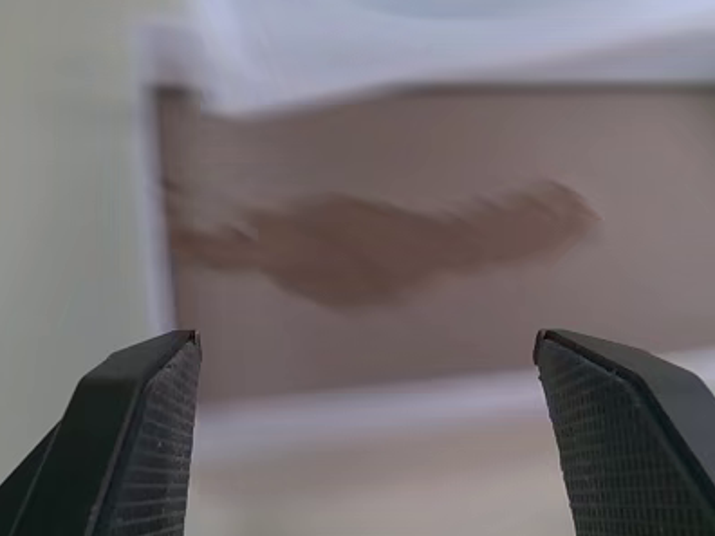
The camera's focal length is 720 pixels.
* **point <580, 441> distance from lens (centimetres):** 9.1
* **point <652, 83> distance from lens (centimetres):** 21.2
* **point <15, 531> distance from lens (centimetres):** 5.7
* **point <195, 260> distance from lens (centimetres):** 15.0
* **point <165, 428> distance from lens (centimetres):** 7.8
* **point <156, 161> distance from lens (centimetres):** 16.1
